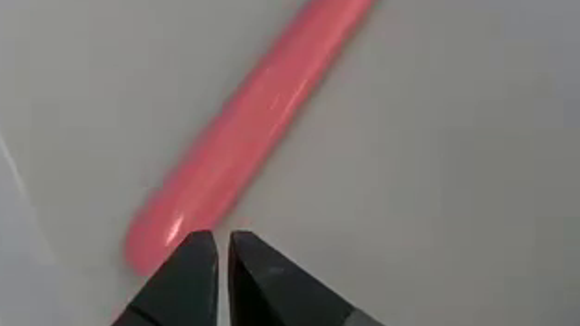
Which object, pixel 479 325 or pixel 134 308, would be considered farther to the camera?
pixel 479 325

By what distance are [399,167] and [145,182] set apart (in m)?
0.06

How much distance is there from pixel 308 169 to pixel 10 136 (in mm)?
88

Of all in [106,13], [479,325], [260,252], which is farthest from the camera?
[106,13]

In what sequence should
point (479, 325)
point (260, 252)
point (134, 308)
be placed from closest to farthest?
point (134, 308) < point (260, 252) < point (479, 325)

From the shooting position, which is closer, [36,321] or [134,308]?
[134,308]

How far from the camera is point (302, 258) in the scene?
144 millimetres

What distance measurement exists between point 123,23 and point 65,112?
30mm

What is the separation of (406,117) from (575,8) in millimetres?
44

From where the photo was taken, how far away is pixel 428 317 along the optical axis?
0.450 feet

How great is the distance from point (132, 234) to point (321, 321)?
8.9cm

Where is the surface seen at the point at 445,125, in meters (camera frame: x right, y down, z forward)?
(0.035, -0.009, 0.147)

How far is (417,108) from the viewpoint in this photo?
14.9 cm

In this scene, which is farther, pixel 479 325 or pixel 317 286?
pixel 479 325

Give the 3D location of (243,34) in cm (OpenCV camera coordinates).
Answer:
(-1.3, -3.4, 16.0)

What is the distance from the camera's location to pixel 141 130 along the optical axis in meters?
0.16

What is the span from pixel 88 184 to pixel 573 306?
11.7 centimetres

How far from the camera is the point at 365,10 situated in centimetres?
15.5

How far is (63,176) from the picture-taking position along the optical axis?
0.16 m

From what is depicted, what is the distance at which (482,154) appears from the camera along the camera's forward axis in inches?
5.63

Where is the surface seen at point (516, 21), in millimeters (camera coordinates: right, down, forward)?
(51, -33, 150)

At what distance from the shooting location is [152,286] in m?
0.08

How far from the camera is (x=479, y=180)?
0.14 metres
